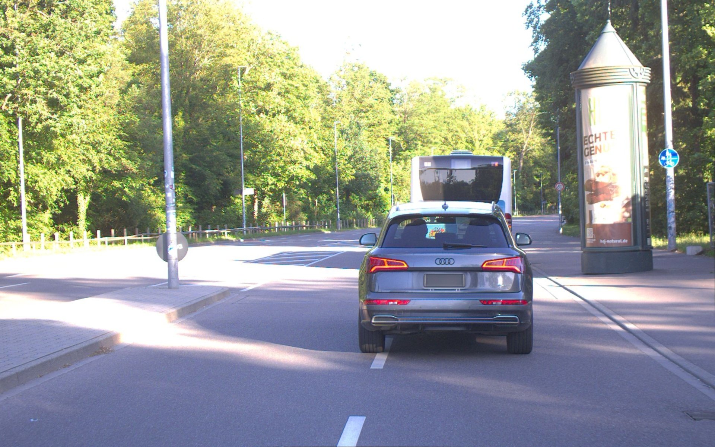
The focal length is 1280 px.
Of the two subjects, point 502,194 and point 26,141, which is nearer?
point 502,194

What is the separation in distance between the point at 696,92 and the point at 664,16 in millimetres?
7039

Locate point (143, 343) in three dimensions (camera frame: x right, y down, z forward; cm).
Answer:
(-258, 151, 1560)

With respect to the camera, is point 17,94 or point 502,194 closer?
point 502,194

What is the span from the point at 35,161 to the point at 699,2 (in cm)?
3314

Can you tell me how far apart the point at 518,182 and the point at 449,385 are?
770 inches

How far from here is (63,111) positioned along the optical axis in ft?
200

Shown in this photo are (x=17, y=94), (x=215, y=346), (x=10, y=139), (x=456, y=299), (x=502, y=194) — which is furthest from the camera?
(x=10, y=139)

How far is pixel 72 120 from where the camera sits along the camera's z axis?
61.0 meters

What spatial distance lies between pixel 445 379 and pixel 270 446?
3.81 meters

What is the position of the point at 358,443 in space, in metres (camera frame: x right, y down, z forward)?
(0.03, 1.54, 8.79)

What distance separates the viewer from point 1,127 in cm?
5825

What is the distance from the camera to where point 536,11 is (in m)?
60.5

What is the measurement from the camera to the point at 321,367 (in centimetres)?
1316

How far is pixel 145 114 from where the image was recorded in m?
70.4

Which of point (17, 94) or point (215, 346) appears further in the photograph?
point (17, 94)

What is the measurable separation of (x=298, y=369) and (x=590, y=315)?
284 inches

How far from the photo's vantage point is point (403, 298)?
12.6 meters

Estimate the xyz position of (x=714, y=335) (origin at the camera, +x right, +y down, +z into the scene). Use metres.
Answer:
(4.41, 1.41, 15.63)

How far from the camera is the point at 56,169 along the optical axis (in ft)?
205

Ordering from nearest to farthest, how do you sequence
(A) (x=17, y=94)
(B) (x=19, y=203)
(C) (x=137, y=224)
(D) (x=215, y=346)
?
(D) (x=215, y=346)
(A) (x=17, y=94)
(B) (x=19, y=203)
(C) (x=137, y=224)

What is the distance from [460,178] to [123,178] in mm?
43204

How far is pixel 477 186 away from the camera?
31.0 metres
